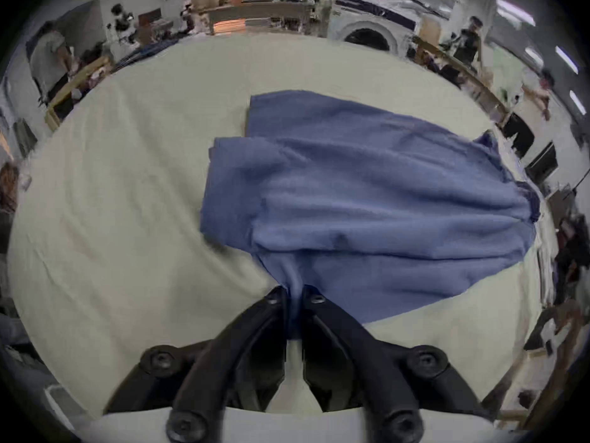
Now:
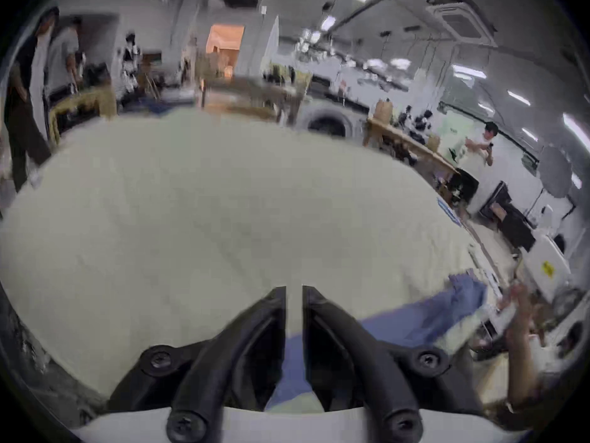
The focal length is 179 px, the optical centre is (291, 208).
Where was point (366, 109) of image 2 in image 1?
[412, 24]
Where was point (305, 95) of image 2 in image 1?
[333, 7]
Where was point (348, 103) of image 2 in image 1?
[389, 16]
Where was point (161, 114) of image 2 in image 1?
[153, 55]
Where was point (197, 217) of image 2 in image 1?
[155, 163]
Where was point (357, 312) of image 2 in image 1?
[447, 337]
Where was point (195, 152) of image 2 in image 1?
[182, 73]
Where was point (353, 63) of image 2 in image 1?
out of view
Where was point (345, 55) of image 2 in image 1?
out of view
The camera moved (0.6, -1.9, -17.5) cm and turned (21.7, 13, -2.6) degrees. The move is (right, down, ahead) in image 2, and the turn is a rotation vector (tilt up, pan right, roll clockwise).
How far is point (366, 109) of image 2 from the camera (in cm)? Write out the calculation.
In image 1: (412, 24)
Lens distortion: too large to triangulate
Depth ≈ 129.6 cm
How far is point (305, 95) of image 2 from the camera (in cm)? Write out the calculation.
In image 1: (333, 7)
Lens distortion: too large to triangulate
Depth ≈ 120.1 cm
